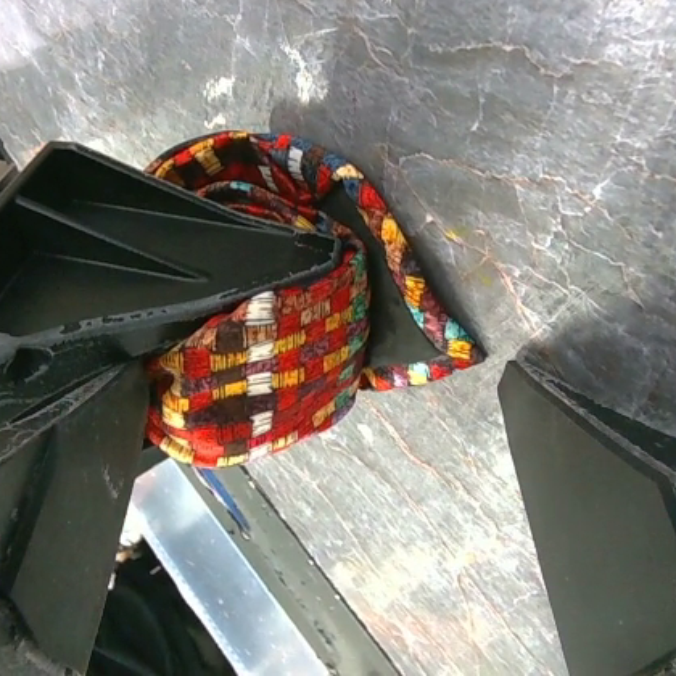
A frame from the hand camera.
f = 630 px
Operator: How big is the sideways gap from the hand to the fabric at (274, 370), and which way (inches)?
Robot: 0.5 inches left
